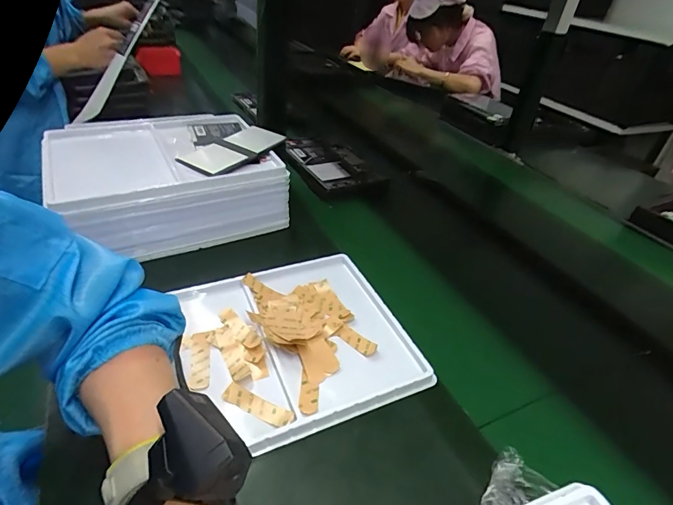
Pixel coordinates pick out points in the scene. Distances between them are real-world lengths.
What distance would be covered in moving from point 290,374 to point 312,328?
0.070 m

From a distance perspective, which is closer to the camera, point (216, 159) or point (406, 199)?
point (216, 159)

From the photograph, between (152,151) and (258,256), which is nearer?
(152,151)

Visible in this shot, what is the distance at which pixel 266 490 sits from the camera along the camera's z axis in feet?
1.183

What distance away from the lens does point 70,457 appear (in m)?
0.400

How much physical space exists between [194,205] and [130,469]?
15.97 inches

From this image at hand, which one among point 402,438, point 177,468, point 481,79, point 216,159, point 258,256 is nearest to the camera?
point 177,468

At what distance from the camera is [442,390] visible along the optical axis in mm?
449

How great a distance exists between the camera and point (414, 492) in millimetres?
372

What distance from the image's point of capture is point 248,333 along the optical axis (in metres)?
0.488

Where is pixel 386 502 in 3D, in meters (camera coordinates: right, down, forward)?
(0.046, 0.227, 0.366)

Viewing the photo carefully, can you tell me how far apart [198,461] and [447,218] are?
77.2cm

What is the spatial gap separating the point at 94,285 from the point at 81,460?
207mm

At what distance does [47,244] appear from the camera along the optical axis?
0.299 metres

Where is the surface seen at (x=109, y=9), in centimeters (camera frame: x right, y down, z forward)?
(-72.7, -78.0, 129.1)

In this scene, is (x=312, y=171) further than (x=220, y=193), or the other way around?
(x=312, y=171)

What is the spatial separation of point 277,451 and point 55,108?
3.466 feet

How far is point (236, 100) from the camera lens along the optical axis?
1323 millimetres

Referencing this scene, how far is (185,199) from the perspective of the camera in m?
0.589

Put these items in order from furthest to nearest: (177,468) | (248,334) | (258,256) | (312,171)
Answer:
(312,171) → (258,256) → (248,334) → (177,468)

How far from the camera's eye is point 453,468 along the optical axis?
385 mm

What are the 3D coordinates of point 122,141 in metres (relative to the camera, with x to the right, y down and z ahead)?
(-0.356, -0.184, 0.670)

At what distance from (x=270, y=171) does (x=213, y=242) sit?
14.4cm
